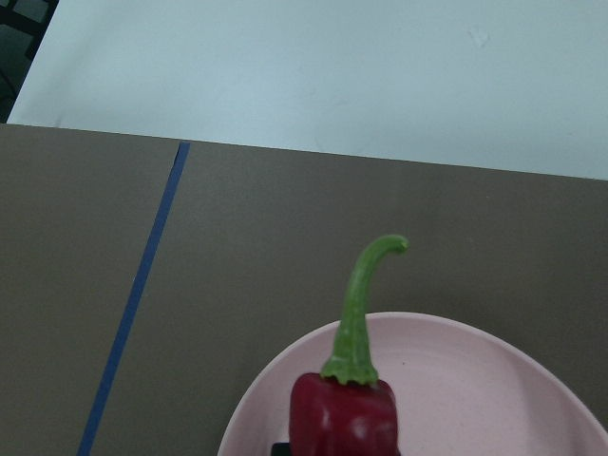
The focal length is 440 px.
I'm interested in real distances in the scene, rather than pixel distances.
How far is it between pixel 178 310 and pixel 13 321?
15.7 centimetres

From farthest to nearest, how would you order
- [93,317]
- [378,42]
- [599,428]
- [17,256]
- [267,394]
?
[378,42]
[17,256]
[93,317]
[267,394]
[599,428]

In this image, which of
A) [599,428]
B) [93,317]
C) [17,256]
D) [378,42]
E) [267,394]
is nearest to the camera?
[599,428]

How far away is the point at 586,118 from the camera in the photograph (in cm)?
34.7

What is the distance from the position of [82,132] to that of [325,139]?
221mm

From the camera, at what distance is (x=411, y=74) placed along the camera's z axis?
1.351ft

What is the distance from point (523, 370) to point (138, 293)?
0.256m

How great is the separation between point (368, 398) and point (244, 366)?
7.20 inches

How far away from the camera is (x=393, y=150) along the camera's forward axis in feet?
1.294

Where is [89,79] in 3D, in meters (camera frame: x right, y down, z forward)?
(-0.274, -0.193, 0.563)

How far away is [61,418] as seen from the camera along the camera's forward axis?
317mm

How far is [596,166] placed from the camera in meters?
0.334

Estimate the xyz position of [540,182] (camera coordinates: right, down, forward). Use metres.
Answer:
(0.136, -0.027, 0.254)

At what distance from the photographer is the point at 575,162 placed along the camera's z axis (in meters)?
0.340

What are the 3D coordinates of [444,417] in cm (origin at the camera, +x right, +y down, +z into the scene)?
(7.3, 9.8, 23.1)

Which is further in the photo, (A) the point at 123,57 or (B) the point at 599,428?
(A) the point at 123,57

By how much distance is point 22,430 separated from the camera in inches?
12.83

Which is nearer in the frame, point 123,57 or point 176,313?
point 176,313

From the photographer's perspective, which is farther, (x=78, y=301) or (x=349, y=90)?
(x=349, y=90)

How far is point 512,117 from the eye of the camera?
36.7 cm

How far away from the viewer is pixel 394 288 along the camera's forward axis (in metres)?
0.264

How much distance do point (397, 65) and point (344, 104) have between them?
0.062 metres

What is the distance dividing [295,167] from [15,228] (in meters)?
0.265
